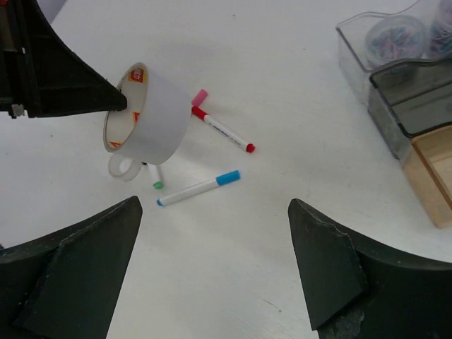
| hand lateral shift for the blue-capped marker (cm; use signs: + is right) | -3.3 |
